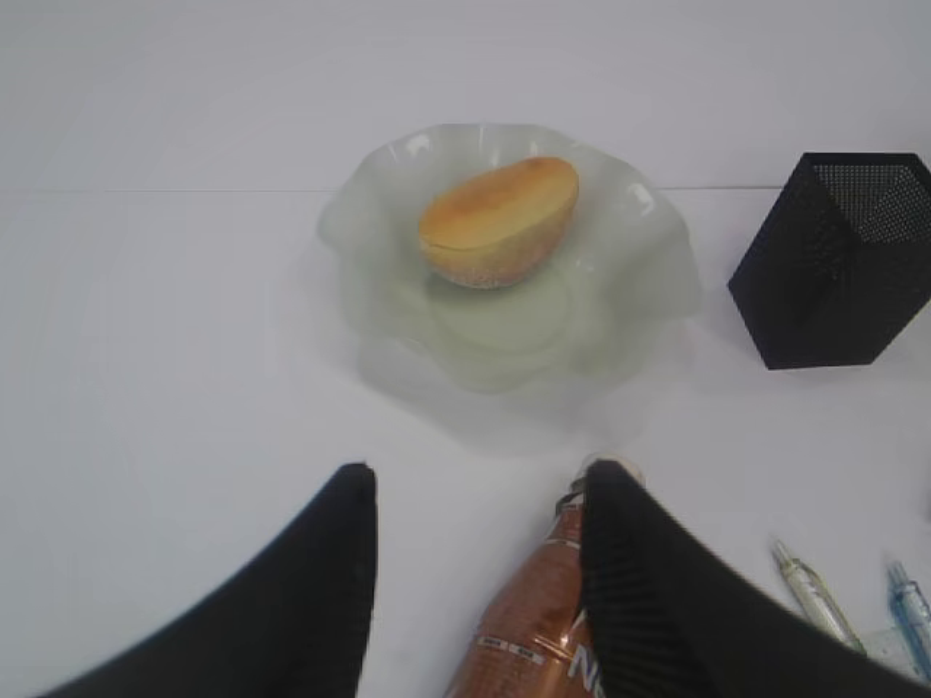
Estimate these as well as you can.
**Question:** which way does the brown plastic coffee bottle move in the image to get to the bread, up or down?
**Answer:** up

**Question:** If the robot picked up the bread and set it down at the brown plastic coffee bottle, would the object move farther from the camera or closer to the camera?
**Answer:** closer

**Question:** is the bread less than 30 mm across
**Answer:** no

